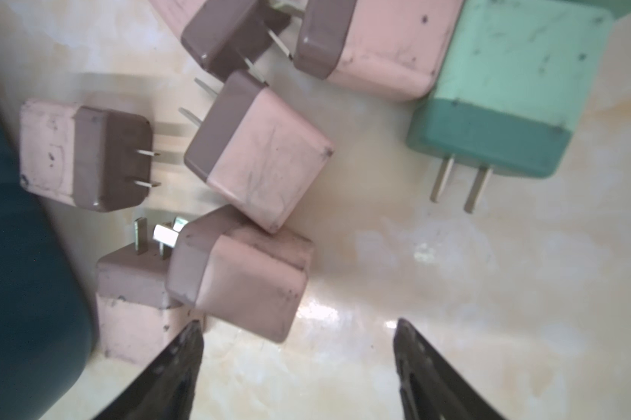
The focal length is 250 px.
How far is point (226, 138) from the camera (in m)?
0.089
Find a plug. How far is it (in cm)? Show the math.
Position in the image: (496, 119)
Endpoints: (440, 75), (576, 126)
Span in the image = √((576 − 440)² + (126 − 75)²) = 145 px
Actual span ≈ 4.0 cm
Depth = focal length × actual span / span in the image = 250 × 4.0 / 145 = 6.9 cm
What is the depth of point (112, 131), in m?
0.103
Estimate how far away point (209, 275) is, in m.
0.082
